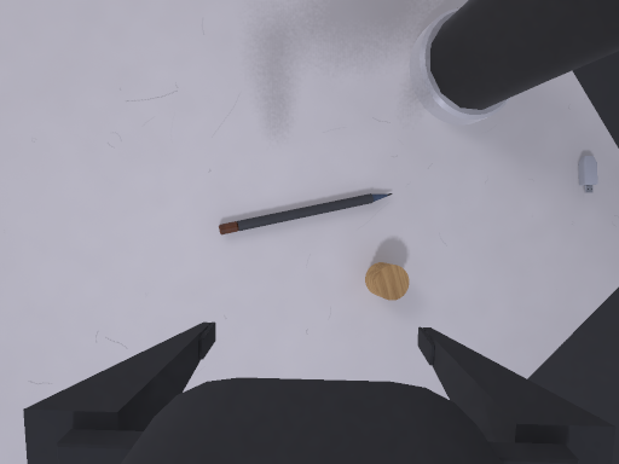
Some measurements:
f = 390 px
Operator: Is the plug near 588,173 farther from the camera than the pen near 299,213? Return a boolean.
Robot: True
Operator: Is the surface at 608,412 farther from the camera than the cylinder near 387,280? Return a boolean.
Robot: True
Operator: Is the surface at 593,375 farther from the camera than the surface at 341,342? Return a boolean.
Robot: True
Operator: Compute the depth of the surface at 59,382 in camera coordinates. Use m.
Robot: 0.27 m or so.
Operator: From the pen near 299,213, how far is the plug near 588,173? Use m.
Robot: Somewhere around 0.27 m.
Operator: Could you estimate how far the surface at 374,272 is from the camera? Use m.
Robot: 0.30 m from the camera.
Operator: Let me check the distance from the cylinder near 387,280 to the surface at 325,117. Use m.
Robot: 0.14 m or so.
